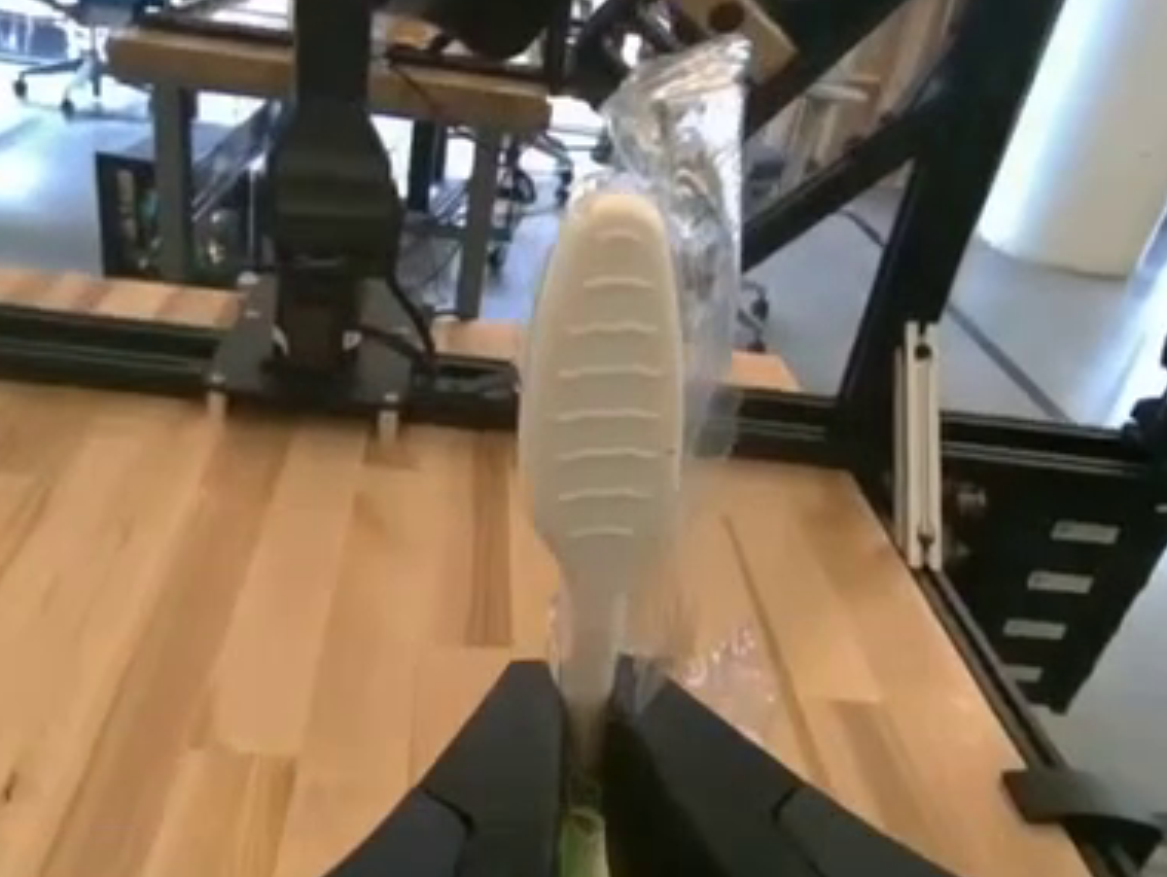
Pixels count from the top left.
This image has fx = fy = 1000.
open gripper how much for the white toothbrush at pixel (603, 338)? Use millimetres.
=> About 12 mm.
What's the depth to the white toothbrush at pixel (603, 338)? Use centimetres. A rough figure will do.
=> Roughly 8 cm from the viewpoint.
